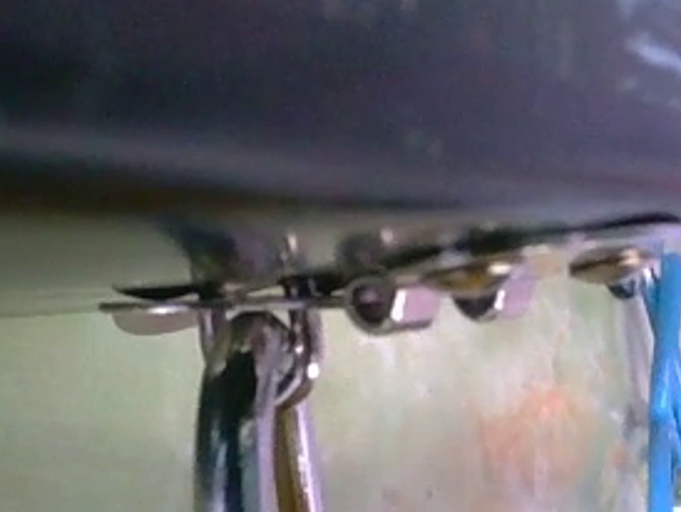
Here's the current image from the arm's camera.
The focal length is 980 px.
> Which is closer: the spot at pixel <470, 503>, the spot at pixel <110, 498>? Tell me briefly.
The spot at pixel <110, 498>, it seems.
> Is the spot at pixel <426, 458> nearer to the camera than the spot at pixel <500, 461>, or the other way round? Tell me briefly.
The spot at pixel <426, 458> sits closer.
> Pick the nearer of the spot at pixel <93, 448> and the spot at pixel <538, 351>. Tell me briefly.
The spot at pixel <93, 448> is closest.
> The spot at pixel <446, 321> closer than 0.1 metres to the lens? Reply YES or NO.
NO.
